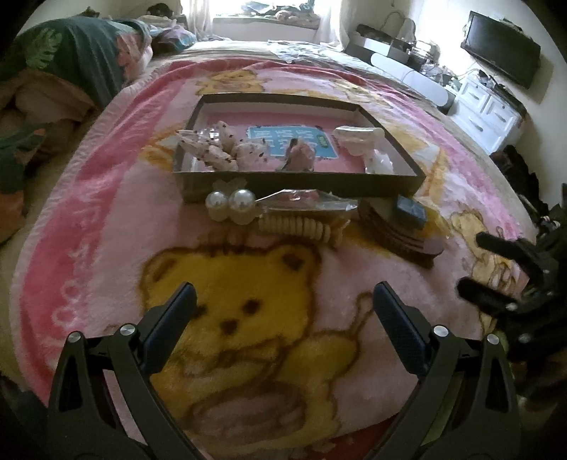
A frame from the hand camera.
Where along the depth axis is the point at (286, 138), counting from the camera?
Roughly 29.7 cm.
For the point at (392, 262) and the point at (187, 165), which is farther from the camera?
The point at (187, 165).
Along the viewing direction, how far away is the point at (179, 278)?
Roughly 15.5 cm.
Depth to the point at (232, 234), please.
Roughly 19.0 cm.
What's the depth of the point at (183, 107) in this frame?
Roughly 35.2 cm.
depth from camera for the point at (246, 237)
Roughly 19.0 cm.
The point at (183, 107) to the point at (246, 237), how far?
Roughly 33.5 cm.
